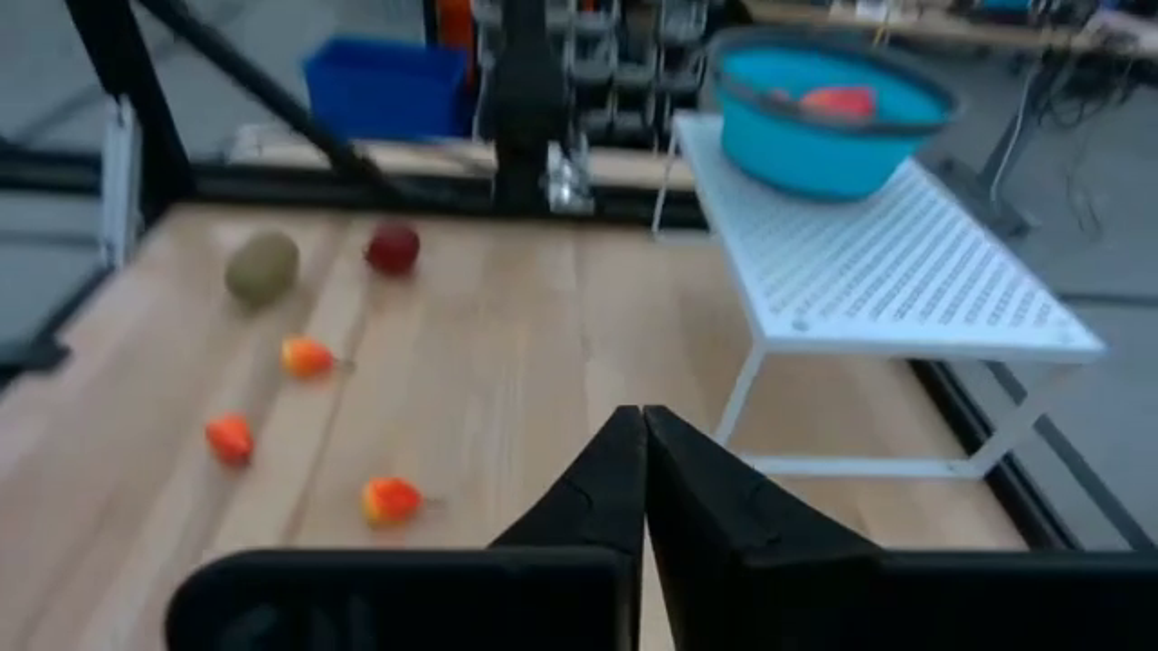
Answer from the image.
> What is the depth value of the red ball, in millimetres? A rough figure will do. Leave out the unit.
536
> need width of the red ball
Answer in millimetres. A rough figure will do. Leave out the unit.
47
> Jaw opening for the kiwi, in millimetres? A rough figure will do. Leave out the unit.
69
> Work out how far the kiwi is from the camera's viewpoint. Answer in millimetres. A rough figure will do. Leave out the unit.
497
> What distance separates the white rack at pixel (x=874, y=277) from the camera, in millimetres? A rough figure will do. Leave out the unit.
386
